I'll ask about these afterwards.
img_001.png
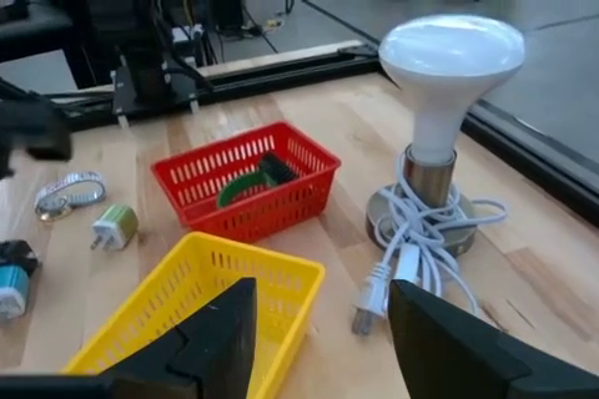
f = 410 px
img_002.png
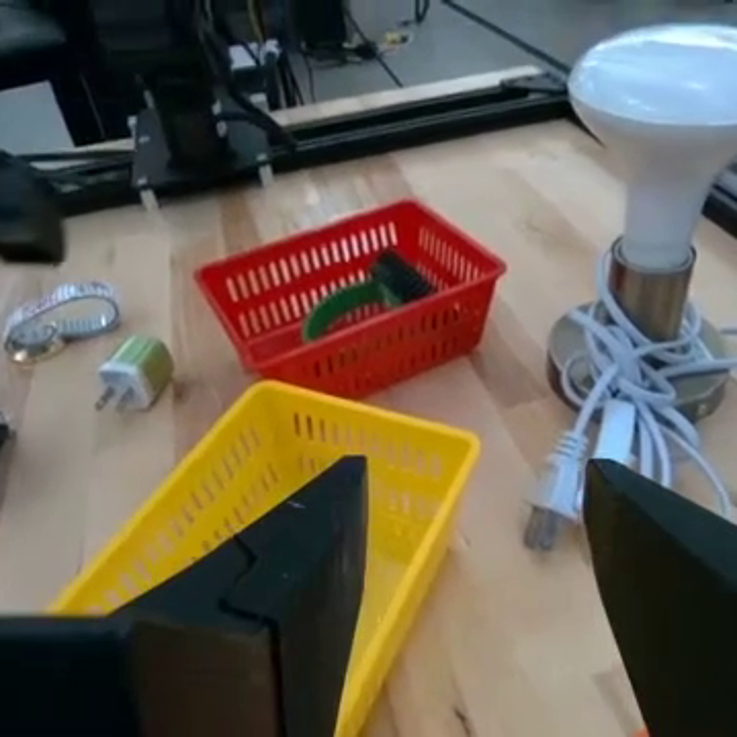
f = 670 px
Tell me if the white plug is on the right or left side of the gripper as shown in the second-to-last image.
left
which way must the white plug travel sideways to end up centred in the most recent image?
right
